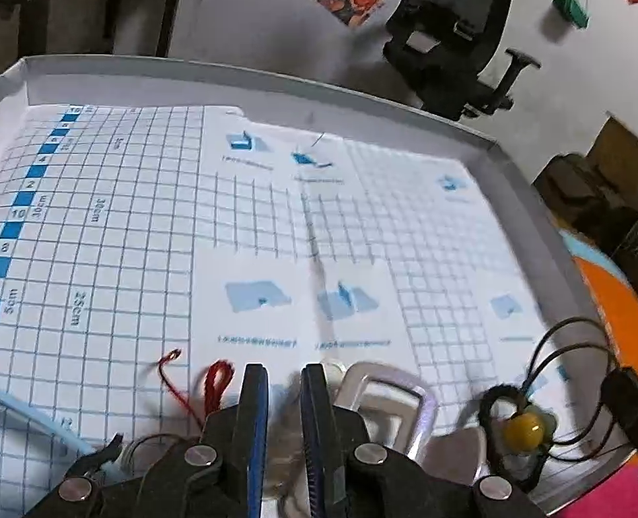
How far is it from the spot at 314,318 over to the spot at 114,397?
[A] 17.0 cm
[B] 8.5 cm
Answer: B
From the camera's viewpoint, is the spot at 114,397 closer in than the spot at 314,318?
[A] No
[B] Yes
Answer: B
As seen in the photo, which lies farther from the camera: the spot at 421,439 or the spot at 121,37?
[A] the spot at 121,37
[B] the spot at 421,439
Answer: A
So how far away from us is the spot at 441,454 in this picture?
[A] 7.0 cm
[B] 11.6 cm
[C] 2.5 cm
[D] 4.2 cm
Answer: B
